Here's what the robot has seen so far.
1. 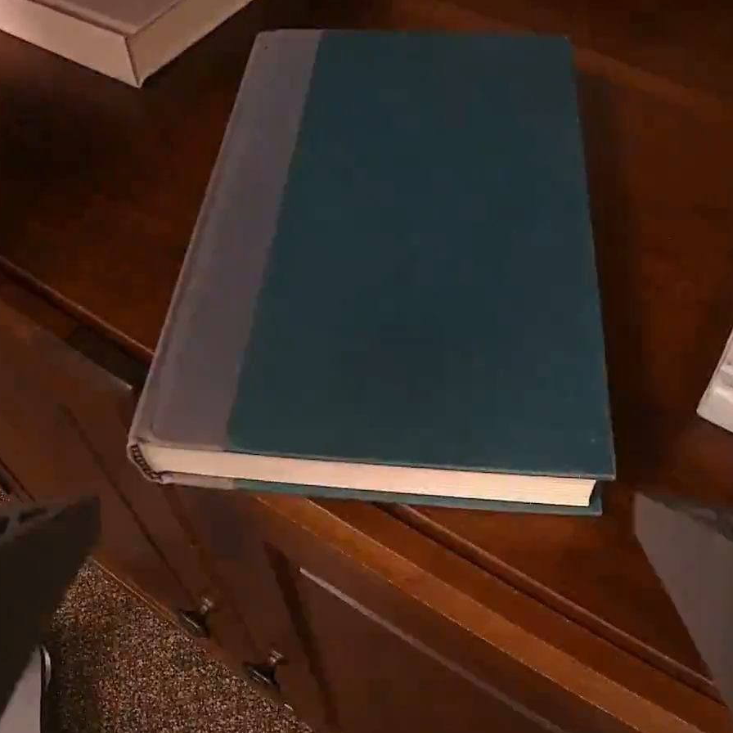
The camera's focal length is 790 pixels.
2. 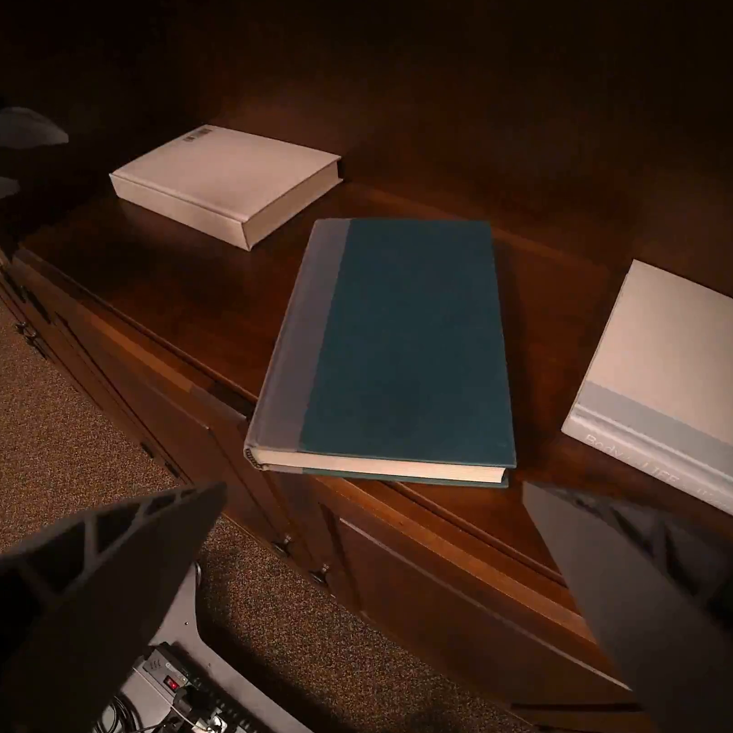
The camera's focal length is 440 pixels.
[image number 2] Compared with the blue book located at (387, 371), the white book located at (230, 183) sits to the left in the photo.
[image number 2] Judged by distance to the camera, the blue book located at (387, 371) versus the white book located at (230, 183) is closer.
